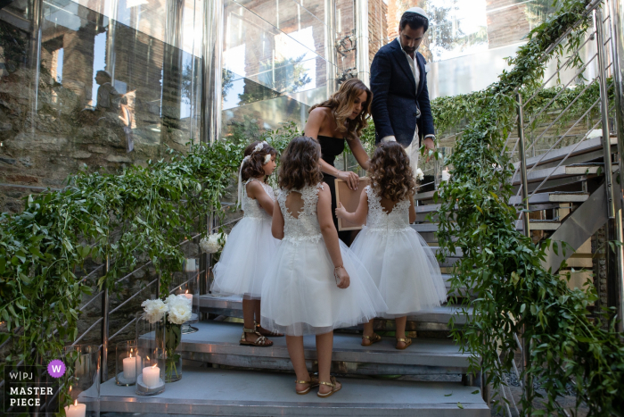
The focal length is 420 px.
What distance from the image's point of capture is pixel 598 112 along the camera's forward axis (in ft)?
23.8

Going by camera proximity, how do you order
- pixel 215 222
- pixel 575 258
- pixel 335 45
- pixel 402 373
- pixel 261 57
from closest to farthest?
1. pixel 402 373
2. pixel 215 222
3. pixel 261 57
4. pixel 575 258
5. pixel 335 45

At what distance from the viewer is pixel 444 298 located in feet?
9.48

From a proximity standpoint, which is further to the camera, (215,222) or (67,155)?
(215,222)

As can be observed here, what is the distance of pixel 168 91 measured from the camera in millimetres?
4750

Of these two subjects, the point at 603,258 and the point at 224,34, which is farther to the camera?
the point at 603,258

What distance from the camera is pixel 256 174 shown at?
317cm

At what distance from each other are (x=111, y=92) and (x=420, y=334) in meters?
3.56

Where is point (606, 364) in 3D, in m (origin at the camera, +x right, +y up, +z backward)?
(0.99, -0.52, -1.42)

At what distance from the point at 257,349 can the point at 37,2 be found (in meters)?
3.42

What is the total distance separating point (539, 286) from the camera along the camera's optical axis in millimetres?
1732

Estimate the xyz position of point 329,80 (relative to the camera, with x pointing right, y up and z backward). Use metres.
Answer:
(0.32, 2.36, -7.80)

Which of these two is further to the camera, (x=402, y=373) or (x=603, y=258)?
(x=603, y=258)

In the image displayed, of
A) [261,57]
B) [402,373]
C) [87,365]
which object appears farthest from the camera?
[261,57]

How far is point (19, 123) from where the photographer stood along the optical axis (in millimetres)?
3373

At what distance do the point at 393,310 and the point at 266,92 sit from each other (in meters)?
4.13

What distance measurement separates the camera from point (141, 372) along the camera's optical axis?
8.77 feet

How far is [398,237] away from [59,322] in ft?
6.53

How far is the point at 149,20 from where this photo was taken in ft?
15.1

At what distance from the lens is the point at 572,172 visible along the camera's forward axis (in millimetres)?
3301

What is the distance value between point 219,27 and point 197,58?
49 centimetres

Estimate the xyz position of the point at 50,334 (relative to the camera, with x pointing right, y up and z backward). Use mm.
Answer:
(-1171, -563, -1889)

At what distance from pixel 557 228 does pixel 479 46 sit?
22.6 ft
